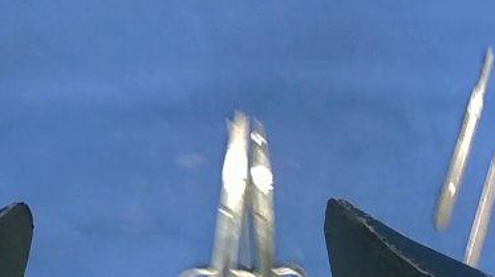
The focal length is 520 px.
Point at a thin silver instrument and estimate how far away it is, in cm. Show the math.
Pixel: (478, 97)
Edges: (438, 230), (491, 49)
Size in the image = sqrt((491 - 438)^2 + (230 - 49)^2) = 189 px
Real size: about 13.8 cm
Distance from the camera = focal length * real size / size in the image = 520 * 13.8 / 189 = 38.0 cm
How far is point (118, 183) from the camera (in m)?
0.325
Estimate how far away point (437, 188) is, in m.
0.381
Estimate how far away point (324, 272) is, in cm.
37.6
